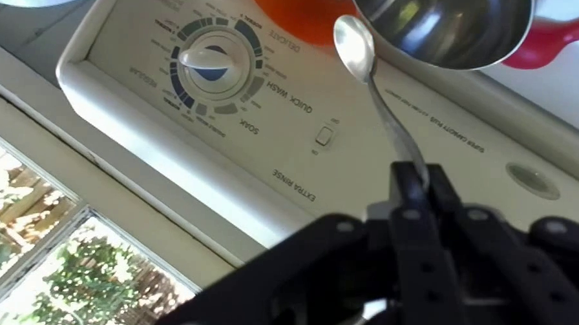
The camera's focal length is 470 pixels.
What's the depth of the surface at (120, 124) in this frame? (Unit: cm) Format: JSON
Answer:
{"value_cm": 44.8}
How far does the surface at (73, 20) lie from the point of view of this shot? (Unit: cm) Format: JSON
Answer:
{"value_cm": 79.0}
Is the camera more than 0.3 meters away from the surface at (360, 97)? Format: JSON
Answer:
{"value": true}
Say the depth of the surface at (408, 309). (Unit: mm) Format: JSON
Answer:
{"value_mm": 83}
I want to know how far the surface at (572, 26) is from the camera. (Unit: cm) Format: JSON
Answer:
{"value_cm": 28.9}
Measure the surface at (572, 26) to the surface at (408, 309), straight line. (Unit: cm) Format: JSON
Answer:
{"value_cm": 28.4}
